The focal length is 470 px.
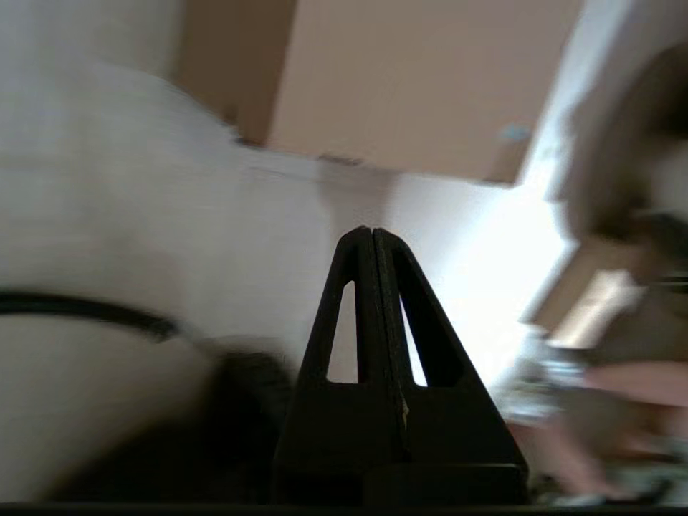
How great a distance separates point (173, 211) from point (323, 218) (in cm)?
18.9

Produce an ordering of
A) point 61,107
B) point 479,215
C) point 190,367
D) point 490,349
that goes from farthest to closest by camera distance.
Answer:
1. point 490,349
2. point 479,215
3. point 190,367
4. point 61,107

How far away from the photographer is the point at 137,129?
0.40 m

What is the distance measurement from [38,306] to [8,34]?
0.22m

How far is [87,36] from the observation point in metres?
0.35

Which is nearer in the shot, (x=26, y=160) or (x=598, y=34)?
(x=26, y=160)

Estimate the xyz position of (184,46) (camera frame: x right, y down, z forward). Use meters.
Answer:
(-0.133, -0.177, 0.385)

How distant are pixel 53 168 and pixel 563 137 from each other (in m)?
0.78

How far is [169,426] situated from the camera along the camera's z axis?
57.6cm

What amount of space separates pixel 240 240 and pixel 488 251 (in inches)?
20.05

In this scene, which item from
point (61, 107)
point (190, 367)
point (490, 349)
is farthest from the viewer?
point (490, 349)

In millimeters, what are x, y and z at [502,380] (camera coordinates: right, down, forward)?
(415, 324, 1231)

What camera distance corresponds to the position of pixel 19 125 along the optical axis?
0.35 m

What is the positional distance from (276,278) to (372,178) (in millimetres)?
176

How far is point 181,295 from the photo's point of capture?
50.1cm

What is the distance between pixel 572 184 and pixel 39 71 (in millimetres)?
903

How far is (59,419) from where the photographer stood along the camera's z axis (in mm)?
476

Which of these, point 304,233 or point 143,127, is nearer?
point 143,127

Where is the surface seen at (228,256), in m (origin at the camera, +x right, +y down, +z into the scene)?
(-0.129, -0.002, 0.518)

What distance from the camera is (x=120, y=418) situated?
20.58 inches

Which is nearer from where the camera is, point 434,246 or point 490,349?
point 434,246

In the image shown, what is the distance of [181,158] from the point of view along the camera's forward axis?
43.7cm

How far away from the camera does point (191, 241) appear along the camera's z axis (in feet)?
1.58
